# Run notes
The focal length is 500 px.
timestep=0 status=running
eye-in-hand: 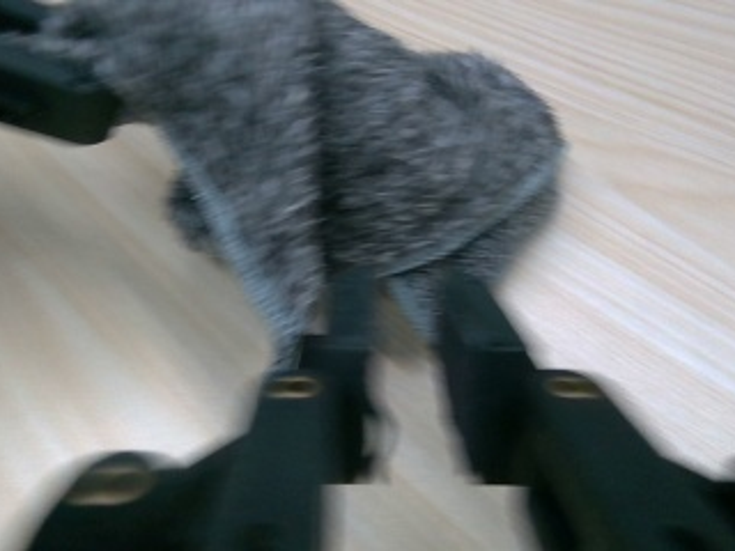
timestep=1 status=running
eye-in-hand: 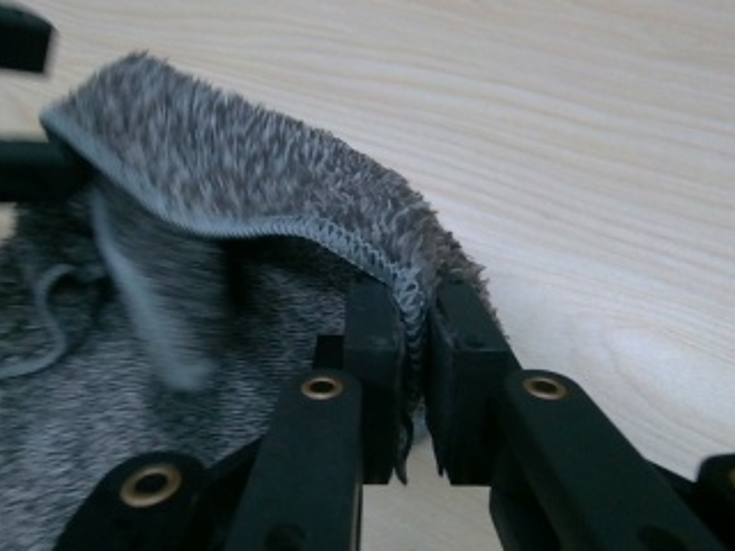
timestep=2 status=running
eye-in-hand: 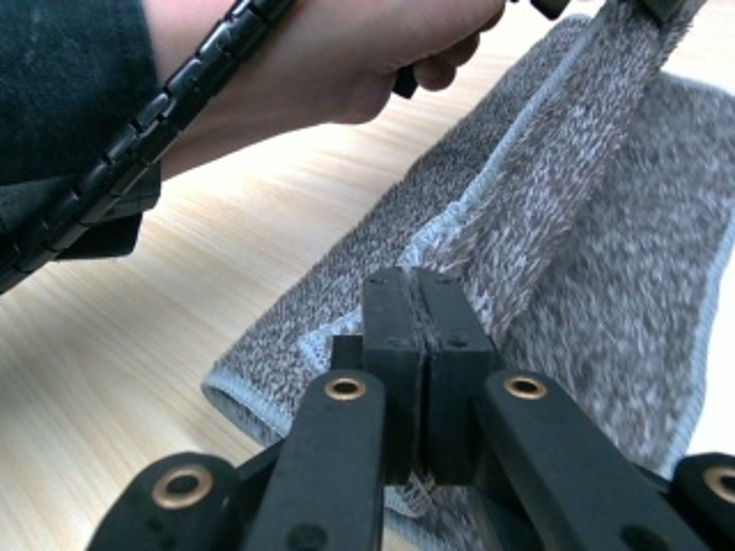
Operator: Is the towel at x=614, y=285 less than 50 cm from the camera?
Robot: Yes.
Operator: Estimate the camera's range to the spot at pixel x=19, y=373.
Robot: 19.2 cm.
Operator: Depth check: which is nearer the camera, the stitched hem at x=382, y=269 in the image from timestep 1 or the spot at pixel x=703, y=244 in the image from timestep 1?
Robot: The stitched hem at x=382, y=269 in the image from timestep 1.
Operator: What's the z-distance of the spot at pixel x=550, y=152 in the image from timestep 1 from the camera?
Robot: 22.8 cm.
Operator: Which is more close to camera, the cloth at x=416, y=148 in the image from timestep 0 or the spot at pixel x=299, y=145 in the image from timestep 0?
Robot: The spot at pixel x=299, y=145 in the image from timestep 0.
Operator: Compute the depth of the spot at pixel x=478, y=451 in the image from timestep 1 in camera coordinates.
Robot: 7.9 cm.
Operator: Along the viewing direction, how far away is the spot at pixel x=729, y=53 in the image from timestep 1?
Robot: 24.3 cm.
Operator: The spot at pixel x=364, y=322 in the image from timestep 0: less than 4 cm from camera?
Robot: No.
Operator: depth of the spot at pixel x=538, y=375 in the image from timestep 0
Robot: 7.4 cm.
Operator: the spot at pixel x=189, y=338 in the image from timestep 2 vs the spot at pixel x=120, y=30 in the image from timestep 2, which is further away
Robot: The spot at pixel x=189, y=338 in the image from timestep 2.
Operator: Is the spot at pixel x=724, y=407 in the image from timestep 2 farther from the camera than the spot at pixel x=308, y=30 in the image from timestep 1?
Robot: No.
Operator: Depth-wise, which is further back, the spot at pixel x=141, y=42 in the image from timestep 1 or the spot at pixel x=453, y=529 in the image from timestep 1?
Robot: The spot at pixel x=141, y=42 in the image from timestep 1.
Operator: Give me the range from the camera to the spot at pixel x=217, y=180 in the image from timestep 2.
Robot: 27.0 cm.
